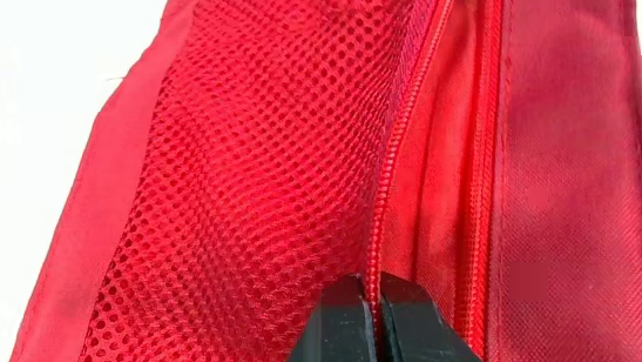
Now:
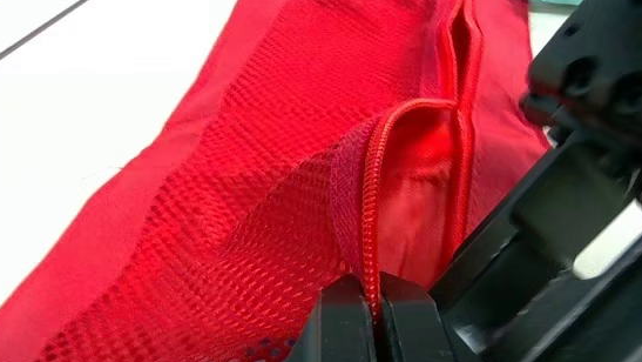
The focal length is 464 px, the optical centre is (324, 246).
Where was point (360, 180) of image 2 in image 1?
moved
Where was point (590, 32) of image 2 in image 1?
out of view
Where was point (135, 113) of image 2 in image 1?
out of view
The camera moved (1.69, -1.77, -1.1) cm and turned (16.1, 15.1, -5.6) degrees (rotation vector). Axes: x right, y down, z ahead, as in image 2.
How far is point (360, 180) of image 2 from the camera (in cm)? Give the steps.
Same point in image 1: it moved, so can't triangulate
Depth ≈ 9.7 cm
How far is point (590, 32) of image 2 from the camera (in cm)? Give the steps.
Same point in image 1: out of view, so can't triangulate
Depth ≈ 9.4 cm
